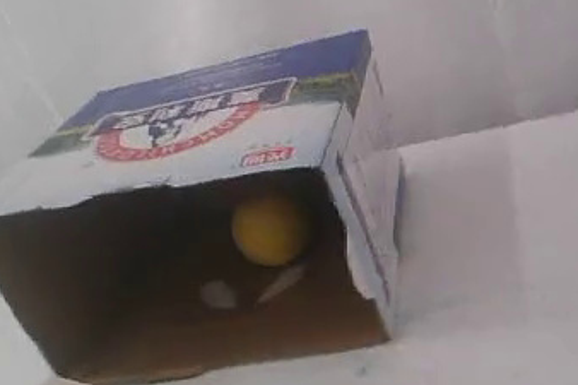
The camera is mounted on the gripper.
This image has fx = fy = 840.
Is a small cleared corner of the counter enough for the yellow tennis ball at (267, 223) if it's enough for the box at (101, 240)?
yes
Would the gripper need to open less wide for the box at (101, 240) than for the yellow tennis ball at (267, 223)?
no
